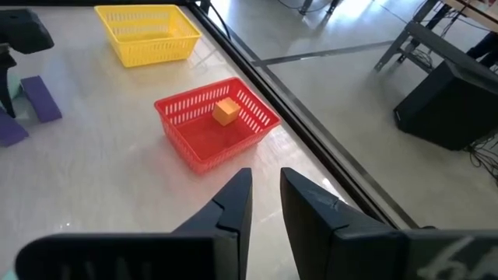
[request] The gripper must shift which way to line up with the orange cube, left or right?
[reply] left
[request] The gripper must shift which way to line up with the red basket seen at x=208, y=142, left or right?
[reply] left
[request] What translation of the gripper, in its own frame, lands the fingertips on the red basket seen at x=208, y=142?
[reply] left 7.1 cm; down 8.4 cm; forward 26.2 cm
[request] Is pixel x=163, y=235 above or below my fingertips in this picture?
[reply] below
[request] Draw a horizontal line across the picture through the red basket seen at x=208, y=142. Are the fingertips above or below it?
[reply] below
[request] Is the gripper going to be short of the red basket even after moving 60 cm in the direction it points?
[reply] no
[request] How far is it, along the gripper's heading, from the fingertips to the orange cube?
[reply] 29.3 cm
